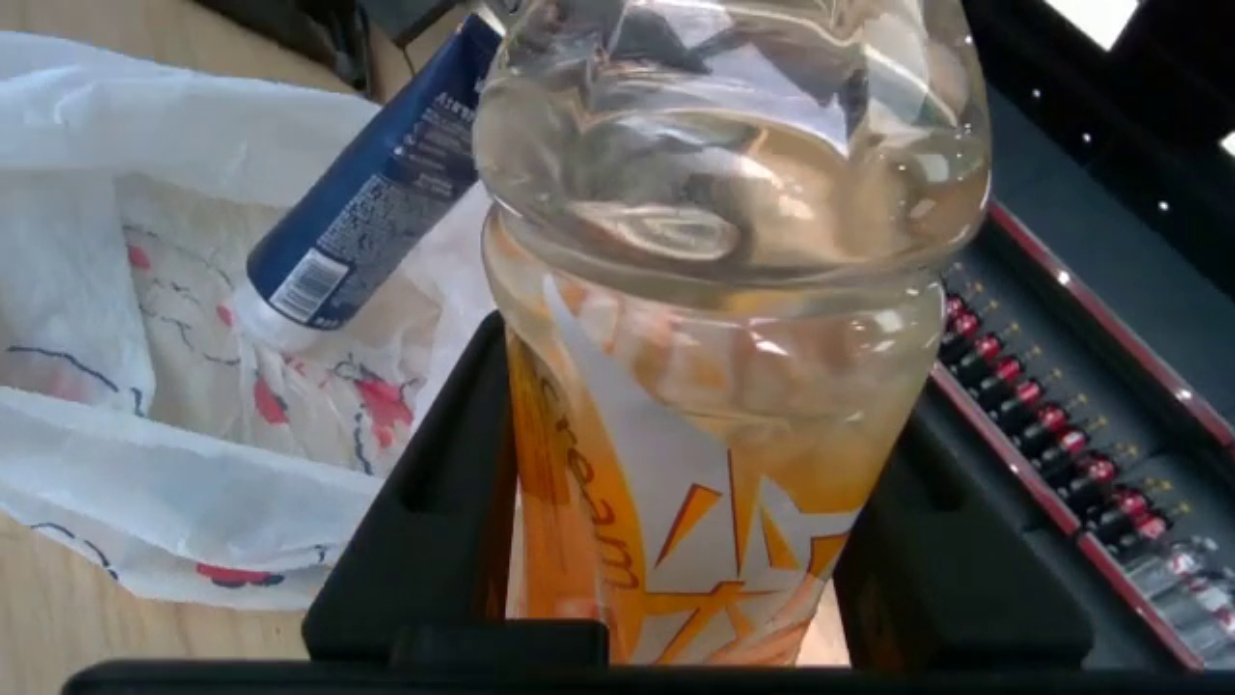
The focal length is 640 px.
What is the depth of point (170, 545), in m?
0.209
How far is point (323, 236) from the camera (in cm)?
29.6
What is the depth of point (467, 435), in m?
0.091
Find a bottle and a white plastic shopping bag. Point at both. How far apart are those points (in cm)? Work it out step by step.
Bottle: pixel (400, 174), depth ≈ 29.1 cm
White plastic shopping bag: pixel (199, 446), depth ≈ 22.0 cm
Gap in the image plane ≈ 12.2 cm
Depth gap = 29.1 - 22.0 = 7.1 cm
Total distance = sqrt(gap in the image plane^2 + depth gap^2) = sqrt(12.2^2 + 7.1^2) = 14.1 cm
